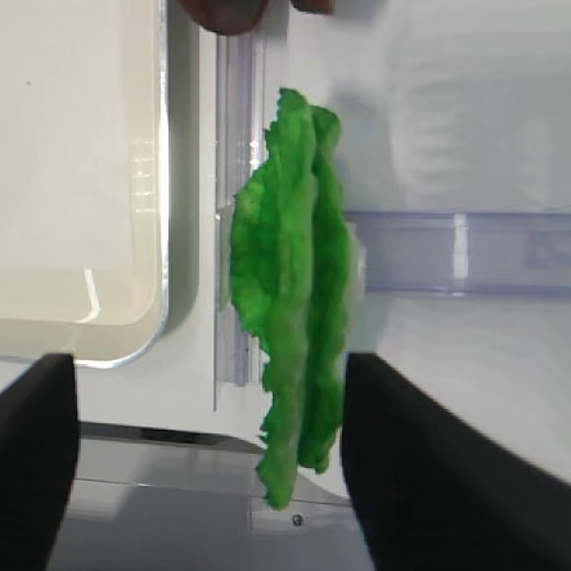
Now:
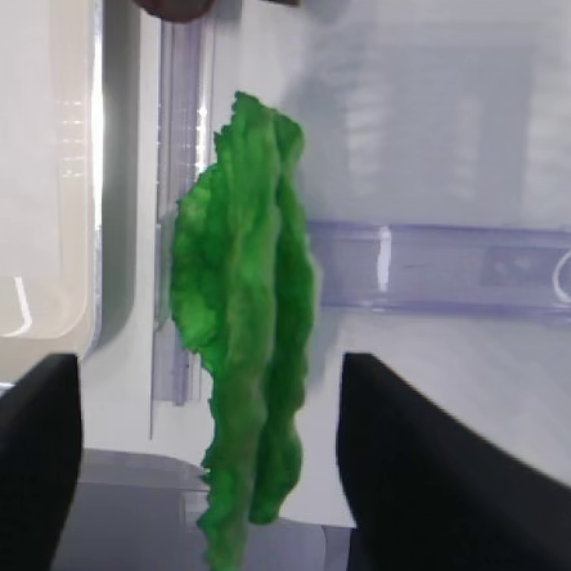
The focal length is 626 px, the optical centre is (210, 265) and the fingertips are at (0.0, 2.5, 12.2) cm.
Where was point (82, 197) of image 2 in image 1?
[151, 194]
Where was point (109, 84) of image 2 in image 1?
[173, 96]
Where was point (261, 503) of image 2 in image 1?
[310, 444]
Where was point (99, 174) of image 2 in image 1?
[165, 172]
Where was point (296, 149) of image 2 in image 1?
[333, 134]
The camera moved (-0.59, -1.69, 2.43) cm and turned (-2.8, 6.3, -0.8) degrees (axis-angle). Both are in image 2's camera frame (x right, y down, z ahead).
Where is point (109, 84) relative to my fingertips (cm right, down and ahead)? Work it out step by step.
Match in image 1: (173, 96)
Lens distortion: small
Corrected for the turn = (173, 96) rotated by (2.8, -6.3, 0.8) degrees = (105, 59)
Shift in y = 59 - 84 = -25 px
Pixels from centre = 59 - 265 = -206 px
Depth = (focal length * move down - pixels from centre * move ahead) / shift = (626 * (-1.69) - (-206) * 2.43) / (-25) = (-1057.94 - (-500.58)) / (-25) = -557.36 / (-25) = 22.3 cm
Right of the camera = (x - centre x) * depth / focal length = (109 - 210) * 22.3 / 626 = -3.6 cm
Down from the camera = (y - centre y) * depth / focal length = (84 - 265) * 22.3 / 626 = -6.4 cm
From the fingertips = (right, down, depth) - fingertips = (-3.6, -6.4, 22.3) - (0.0, 2.5, 12.2) = (-3.6, -8.9, 10.1) cm
If I closed now, would that point be between the fingertips? no
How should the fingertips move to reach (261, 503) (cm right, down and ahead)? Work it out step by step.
Match in image 1: (310, 444)
Lens distortion: small
Corrected for the turn = (310, 444) rotated by (2.8, -6.3, 0.8) degrees = (237, 410)
Shift in y = 410 - 503 = -93 px
Pixels from centre = 410 - 265 = 145 px
Depth = (focal length * move down - pixels from centre * move ahead) / shift = (626 * (-1.69) - 145 * 2.43) / (-93) = (-1057.94 - 352.35) / (-93) = -1410.29 / (-93) = 15.2 cm
Right of the camera = (x - centre x) * depth / focal length = (261 - 210) * 15.2 / 626 = 1.2 cm
Down from the camera = (y - centre y) * depth / focal length = (503 - 265) * 15.2 / 626 = 5.8 cm
From the fingertips = (right, down, depth) - fingertips = (1.2, 5.8, 15.2) - (0.0, 2.5, 12.2) = (1.2, 3.3, 3.0) cm
If I closed now, would that point be between the fingertips? no
